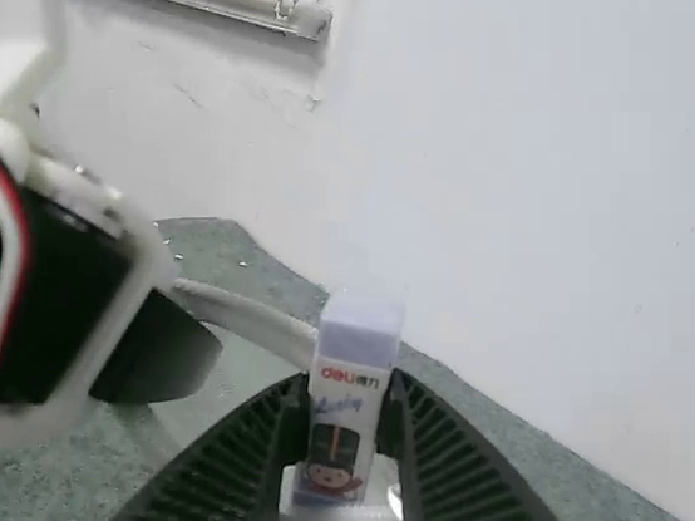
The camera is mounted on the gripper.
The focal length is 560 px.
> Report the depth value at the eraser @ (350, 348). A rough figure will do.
about 0.12 m
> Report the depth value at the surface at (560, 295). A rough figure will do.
about 0.53 m
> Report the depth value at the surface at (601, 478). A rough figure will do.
about 0.51 m
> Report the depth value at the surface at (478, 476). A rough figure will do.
about 0.09 m
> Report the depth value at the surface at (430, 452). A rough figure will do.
about 0.10 m
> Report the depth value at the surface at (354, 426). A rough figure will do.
about 0.12 m
